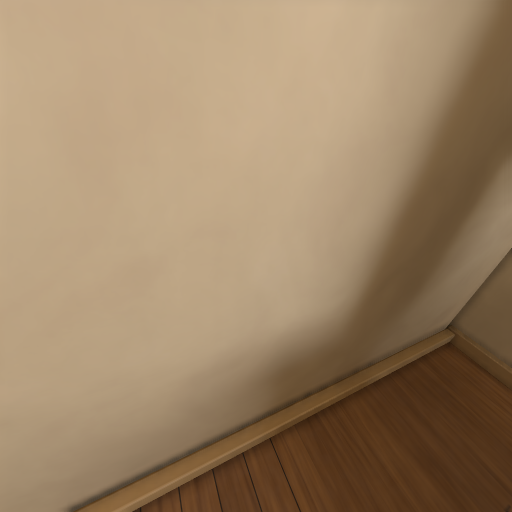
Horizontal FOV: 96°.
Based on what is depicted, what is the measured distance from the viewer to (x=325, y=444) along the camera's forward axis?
102.4 centimetres

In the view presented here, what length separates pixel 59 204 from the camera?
30.5cm

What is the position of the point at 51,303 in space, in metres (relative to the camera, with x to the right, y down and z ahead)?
(-0.327, 0.076, 0.370)

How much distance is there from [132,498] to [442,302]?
1.614m

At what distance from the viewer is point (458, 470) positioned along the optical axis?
993mm

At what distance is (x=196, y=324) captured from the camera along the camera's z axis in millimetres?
537

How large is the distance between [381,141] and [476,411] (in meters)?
1.561

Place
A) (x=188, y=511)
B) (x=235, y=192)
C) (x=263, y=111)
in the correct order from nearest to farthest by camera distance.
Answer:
1. (x=263, y=111)
2. (x=235, y=192)
3. (x=188, y=511)

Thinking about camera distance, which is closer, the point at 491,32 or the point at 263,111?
the point at 263,111

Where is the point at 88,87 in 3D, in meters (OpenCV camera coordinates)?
(-0.188, -0.189, 0.259)

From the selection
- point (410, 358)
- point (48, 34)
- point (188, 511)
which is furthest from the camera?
point (410, 358)

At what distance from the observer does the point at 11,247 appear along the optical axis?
30.8 centimetres

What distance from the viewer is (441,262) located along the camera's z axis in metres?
0.956

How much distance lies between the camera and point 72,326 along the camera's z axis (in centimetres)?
40.7

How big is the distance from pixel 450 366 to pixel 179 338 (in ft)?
5.594

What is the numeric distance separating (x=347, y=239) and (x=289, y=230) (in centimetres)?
19.7

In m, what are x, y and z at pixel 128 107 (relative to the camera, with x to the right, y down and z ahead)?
(-0.156, -0.181, 0.282)

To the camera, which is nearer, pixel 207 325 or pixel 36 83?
pixel 36 83

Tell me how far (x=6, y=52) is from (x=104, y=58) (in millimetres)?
83

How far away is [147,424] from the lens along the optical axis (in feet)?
2.216

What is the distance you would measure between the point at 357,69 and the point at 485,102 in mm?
420

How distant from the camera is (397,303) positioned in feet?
3.258

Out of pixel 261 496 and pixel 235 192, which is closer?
pixel 235 192
